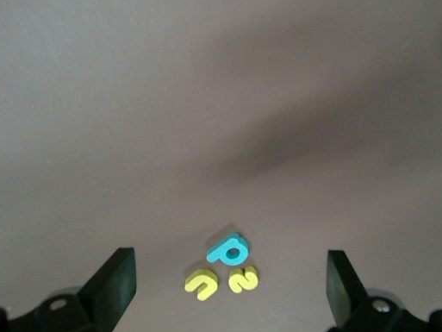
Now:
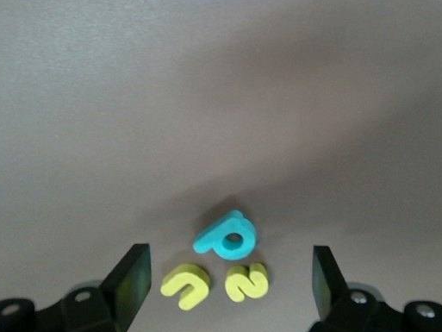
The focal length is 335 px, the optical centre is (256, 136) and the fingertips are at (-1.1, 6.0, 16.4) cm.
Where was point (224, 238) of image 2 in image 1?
[227, 251]
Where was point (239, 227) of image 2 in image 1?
[237, 244]
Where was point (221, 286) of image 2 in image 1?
[225, 283]
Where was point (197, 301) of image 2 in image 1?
[210, 294]
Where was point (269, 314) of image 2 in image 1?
[259, 300]
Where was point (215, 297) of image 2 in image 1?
[222, 291]
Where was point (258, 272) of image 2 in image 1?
[250, 272]
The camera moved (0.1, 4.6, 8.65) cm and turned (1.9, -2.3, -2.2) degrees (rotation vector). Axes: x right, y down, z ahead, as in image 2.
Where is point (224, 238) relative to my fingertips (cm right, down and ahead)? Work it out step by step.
Match in image 1: (227, 251)
Lens distortion: small
Without the rotation = (227, 251) rotated by (-1.9, 2.3, 2.2) degrees = (236, 262)
Disparity in y = 262 - 238 = 24 px
Pixels from centre = 262 - 136 = 126 px
Depth = (focal length · move down - pixels from centre · move ahead) / disparity = (335 · 4.6 - 126 · 8.65) / 24 = (1541 - 1089.9) / 24 = 451.1 / 24 = 18.8 cm
Right of the camera = (x - centre x) · depth / focal length = (224 - 256) · 18.8 / 335 = -1.8 cm
Down from the camera = (y - centre y) · depth / focal length = (238 - 136) · 18.8 / 335 = 5.7 cm
Offset = (right, down, depth) - fingertips = (-1.8, 5.7, 18.8) - (-1.1, 6.0, 16.4) = (-0.7, -0.3, 2.4) cm
Between the fingers? no
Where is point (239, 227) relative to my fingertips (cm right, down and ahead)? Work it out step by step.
Match in image 1: (237, 244)
Lens distortion: small
Without the rotation = (237, 244) rotated by (-1.9, 2.3, 2.2) degrees = (246, 256)
Disparity in y = 256 - 227 = 29 px
Pixels from centre = 256 - 136 = 120 px
Depth = (focal length · move down - pixels from centre · move ahead) / disparity = (335 · 4.6 - 120 · 8.65) / 29 = (1541 - 1038) / 29 = 503 / 29 = 17.3 cm
Right of the camera = (x - centre x) · depth / focal length = (239 - 256) · 17.3 / 335 = -0.9 cm
Down from the camera = (y - centre y) · depth / focal length = (227 - 136) · 17.3 / 335 = 4.7 cm
Offset = (right, down, depth) - fingertips = (-0.9, 4.7, 17.3) - (-1.1, 6.0, 16.4) = (0.2, -1.3, 0.9) cm
Between the fingers? maybe
